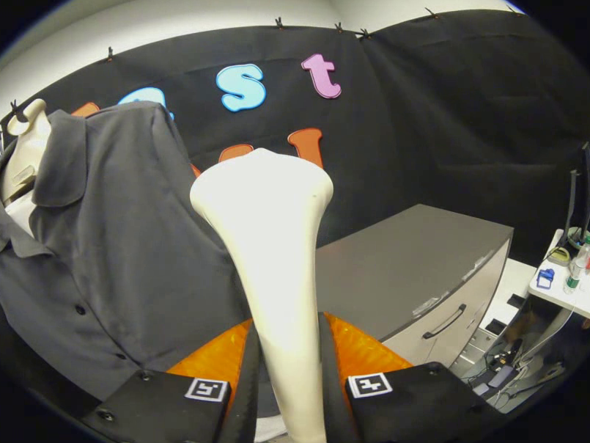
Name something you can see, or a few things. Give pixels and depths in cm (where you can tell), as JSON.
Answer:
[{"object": "grey cabinet", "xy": [421, 270], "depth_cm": 39.5}, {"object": "pale mannequin form", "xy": [25, 152]}, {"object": "grey polo shirt", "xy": [105, 256], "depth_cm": 21.8}, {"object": "garment steamer", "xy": [272, 241], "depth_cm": 11.8}, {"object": "small white bench", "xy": [583, 298]}]

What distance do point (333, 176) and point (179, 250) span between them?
0.979m

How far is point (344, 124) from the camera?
110.9 centimetres

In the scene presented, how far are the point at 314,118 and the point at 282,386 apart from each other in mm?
1145

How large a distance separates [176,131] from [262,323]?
0.281m

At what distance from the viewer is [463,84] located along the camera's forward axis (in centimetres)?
75.4

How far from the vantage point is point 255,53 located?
2.745 ft

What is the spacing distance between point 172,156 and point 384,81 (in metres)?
1.395

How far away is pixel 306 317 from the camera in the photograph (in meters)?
0.118

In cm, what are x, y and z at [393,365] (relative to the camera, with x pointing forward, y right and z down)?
(7.7, 4.2, 6.9)

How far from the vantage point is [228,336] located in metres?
0.112

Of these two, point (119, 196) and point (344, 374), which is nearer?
point (344, 374)

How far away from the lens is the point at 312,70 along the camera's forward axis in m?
0.975

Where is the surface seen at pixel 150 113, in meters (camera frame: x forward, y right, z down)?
(0.233, -0.181, -0.157)

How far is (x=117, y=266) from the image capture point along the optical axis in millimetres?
225

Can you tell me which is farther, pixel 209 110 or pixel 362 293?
pixel 209 110

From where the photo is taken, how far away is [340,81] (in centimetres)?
105.4

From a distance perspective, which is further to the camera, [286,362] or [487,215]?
[487,215]
